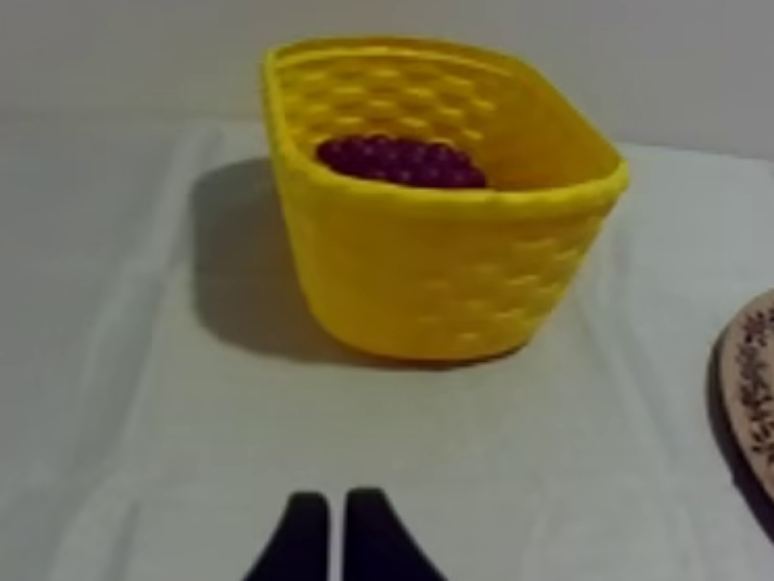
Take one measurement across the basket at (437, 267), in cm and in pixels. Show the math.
Actual size ≈ 16.5 cm
Opposite edges: (281, 198), (616, 198)
Size in pixels = 616 − 281 = 335 px
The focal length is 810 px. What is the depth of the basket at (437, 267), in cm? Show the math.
Distance from the camera = focal length × actual size ÷ size in pixels = 810 × 16.5 ÷ 335 = 39.9 cm
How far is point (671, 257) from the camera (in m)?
0.515
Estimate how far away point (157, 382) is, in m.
0.413
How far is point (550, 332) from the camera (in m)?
0.447
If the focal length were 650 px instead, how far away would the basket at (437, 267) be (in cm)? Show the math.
Distance from the camera = focal length × actual size ÷ size in pixels = 650 × 16.5 ÷ 335 = 32.0 cm
